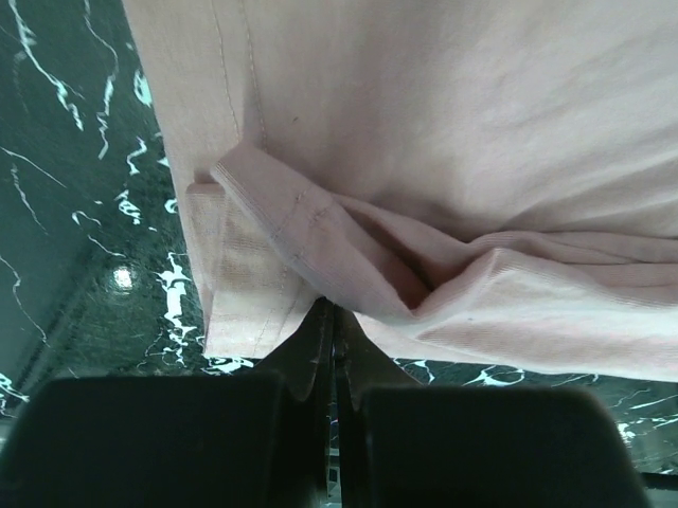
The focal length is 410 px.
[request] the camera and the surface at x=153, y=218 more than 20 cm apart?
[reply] No.
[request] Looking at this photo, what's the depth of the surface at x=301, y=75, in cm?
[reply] Approx. 9.7 cm.
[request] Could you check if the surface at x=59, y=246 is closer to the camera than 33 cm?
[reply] Yes.
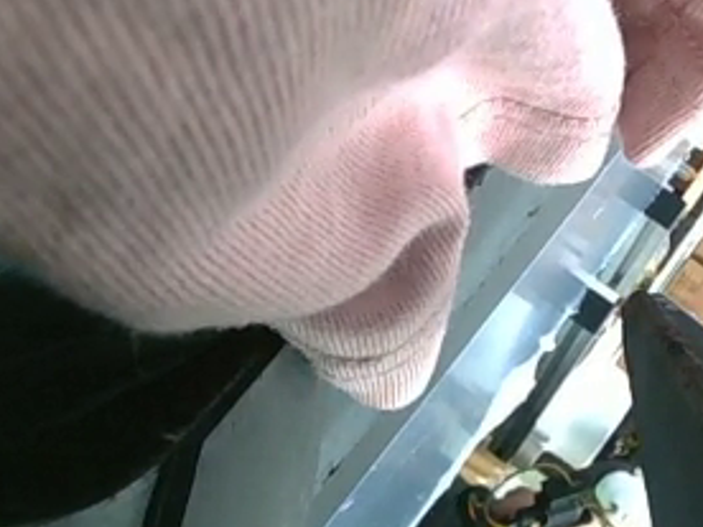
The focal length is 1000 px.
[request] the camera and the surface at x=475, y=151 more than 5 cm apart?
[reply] Yes.
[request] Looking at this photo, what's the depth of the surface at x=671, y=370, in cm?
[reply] Approx. 11.5 cm.
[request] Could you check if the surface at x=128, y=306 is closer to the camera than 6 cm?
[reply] No.
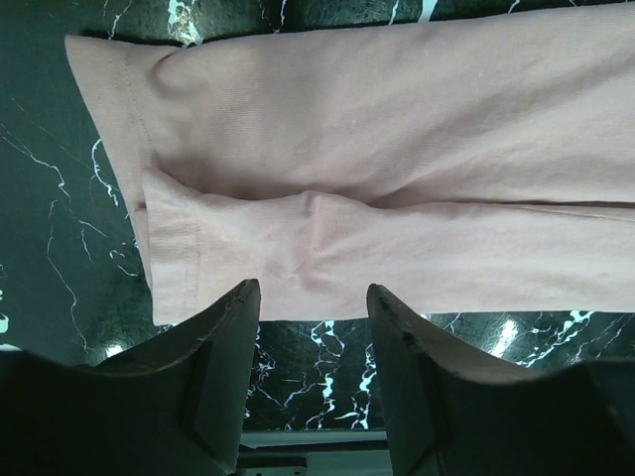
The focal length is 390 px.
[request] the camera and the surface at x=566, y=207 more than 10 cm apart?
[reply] Yes.
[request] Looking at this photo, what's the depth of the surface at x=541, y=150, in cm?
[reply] Approx. 21.3 cm.
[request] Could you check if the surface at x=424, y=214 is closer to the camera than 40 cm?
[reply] Yes.
